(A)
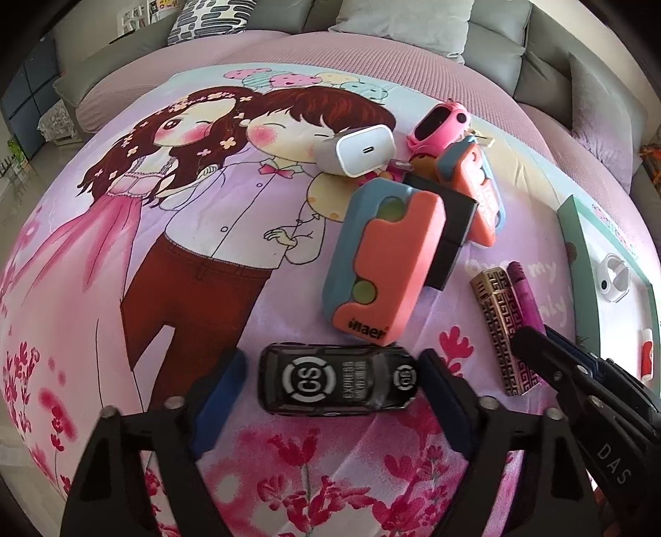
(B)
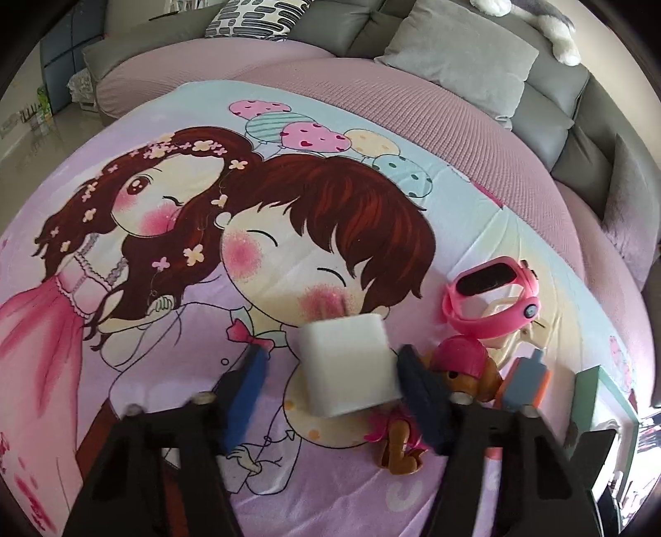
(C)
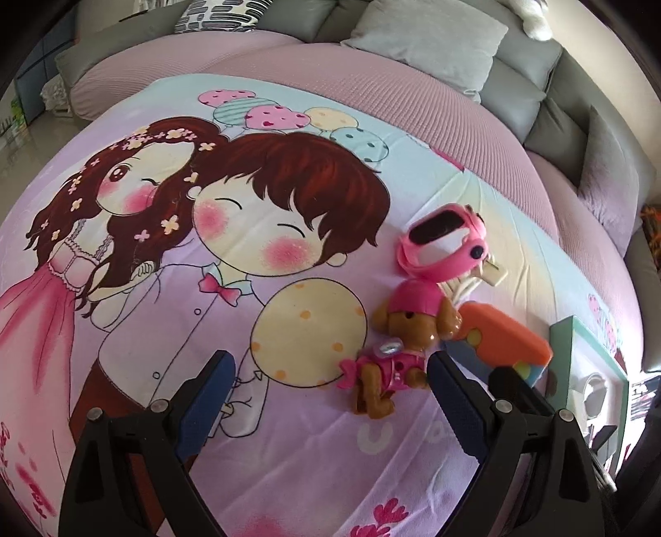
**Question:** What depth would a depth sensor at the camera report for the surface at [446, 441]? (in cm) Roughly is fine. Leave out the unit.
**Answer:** 12

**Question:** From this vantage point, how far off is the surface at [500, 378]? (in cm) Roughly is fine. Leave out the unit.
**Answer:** 11

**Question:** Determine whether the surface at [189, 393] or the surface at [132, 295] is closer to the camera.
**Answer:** surface at [189, 393]

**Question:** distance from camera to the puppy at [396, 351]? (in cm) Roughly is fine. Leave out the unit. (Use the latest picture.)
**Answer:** 12

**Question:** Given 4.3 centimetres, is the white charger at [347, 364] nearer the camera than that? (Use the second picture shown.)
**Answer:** no

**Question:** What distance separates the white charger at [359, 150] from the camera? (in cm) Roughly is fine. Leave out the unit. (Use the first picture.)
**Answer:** 14

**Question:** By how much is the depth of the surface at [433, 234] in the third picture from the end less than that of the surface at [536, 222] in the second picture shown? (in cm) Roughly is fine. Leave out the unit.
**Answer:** 17

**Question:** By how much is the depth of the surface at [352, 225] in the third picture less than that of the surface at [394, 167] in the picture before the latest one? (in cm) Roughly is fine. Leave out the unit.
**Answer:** 3

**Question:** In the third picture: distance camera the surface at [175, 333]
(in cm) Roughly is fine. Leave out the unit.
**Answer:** 12

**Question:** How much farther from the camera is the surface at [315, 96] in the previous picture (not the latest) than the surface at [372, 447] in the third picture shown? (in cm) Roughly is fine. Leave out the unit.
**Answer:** 17

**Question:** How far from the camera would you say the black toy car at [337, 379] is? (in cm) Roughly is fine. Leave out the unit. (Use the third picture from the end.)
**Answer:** 9

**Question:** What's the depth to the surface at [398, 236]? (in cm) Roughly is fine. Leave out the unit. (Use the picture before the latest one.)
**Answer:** 17

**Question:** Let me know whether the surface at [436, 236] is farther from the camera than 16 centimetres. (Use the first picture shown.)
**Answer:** no

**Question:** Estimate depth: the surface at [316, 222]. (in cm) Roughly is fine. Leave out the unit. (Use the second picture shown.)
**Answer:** 16

